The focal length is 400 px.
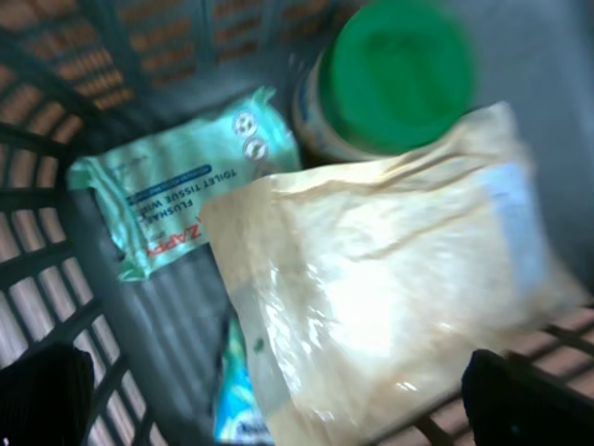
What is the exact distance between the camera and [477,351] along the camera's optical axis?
9.3 cm

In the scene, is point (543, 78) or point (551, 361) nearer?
point (551, 361)

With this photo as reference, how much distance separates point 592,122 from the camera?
293 millimetres

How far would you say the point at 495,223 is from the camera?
0.237m

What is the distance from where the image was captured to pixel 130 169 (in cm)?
21.2

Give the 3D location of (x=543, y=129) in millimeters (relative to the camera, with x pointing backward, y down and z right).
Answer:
(-287, -65, 170)

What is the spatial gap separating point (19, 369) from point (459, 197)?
0.215 m

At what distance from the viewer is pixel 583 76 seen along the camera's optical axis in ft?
0.939

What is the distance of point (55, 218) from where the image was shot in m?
0.205

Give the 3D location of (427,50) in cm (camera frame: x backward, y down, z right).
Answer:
(-19.4, -8.2, 6.1)

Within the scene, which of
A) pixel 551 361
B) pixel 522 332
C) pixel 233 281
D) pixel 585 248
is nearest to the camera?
pixel 233 281

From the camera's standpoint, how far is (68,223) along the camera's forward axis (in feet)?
0.711

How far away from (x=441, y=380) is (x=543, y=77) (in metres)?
0.213

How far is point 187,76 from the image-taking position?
214 millimetres

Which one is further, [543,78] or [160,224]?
[543,78]

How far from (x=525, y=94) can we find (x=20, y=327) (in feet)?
1.053

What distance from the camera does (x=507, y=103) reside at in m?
0.279

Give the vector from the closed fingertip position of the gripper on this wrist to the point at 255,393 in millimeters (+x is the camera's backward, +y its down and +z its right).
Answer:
(-107, 52, -14)

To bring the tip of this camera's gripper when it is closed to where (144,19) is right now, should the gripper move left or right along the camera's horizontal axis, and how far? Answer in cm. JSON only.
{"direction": "left", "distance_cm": 5.1}

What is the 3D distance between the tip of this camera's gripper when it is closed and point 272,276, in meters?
0.100

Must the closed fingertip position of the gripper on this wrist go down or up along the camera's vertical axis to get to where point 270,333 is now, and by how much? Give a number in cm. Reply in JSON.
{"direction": "down", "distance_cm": 2.0}

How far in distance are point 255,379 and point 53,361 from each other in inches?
5.24

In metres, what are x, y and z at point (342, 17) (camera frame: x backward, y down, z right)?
(-0.224, -0.114, 0.025)

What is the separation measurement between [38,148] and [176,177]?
0.067m

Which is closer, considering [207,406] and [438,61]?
[438,61]

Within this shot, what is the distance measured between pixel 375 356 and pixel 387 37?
158 millimetres

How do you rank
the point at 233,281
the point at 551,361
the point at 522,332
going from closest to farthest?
the point at 233,281 < the point at 551,361 < the point at 522,332
